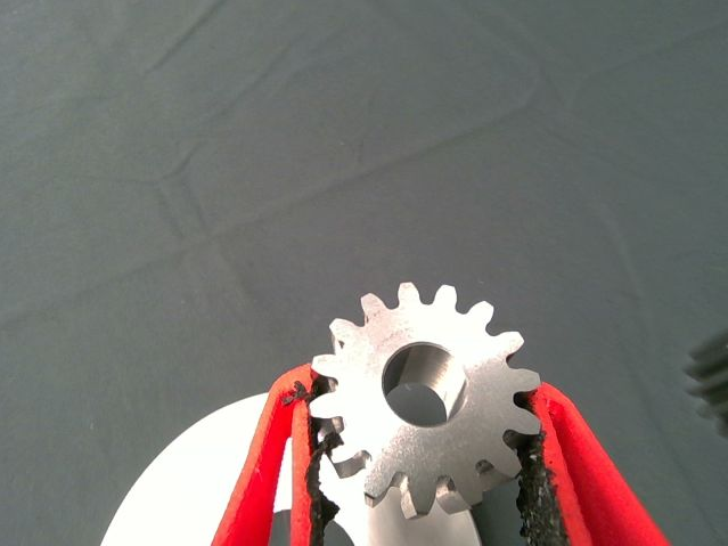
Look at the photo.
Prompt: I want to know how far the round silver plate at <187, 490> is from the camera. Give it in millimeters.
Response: 165 millimeters

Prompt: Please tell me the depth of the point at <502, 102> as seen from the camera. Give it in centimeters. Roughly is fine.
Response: 29 centimeters

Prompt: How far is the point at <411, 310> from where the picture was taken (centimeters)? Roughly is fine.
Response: 9 centimeters

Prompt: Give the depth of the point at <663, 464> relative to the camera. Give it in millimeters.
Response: 188 millimeters

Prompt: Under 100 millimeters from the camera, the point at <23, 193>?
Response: no

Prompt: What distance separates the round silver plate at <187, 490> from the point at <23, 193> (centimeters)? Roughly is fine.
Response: 19 centimeters

